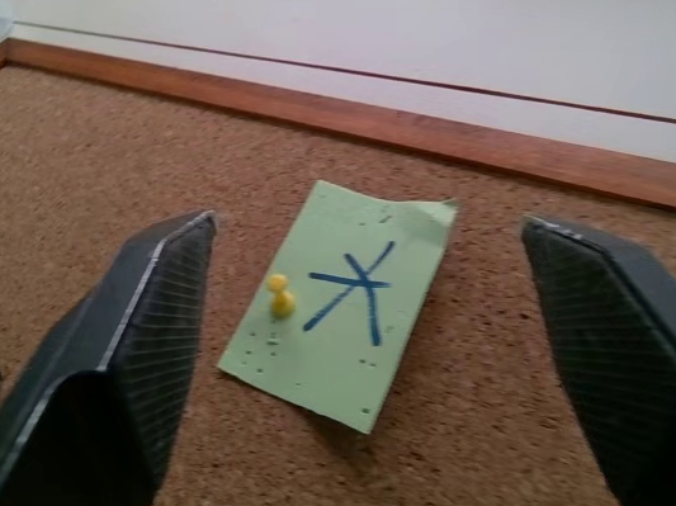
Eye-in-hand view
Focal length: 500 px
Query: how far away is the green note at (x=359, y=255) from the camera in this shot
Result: Depth: 16.5 cm.
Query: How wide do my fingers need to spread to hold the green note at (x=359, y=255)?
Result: Probably around 5.1 cm.
